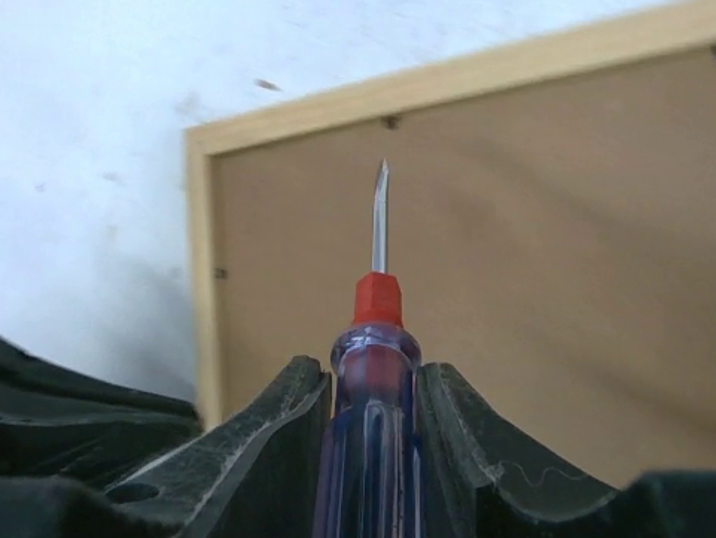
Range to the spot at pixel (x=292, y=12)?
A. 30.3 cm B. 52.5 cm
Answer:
A. 30.3 cm
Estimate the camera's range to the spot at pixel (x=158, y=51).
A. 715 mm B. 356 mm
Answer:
B. 356 mm
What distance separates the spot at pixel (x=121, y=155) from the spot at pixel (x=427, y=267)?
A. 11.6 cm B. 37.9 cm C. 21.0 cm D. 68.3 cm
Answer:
C. 21.0 cm
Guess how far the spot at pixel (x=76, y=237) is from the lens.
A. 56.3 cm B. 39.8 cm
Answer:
B. 39.8 cm
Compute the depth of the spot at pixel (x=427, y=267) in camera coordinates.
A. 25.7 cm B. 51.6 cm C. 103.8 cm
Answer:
A. 25.7 cm
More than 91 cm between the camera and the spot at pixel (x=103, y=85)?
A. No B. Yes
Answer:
A. No
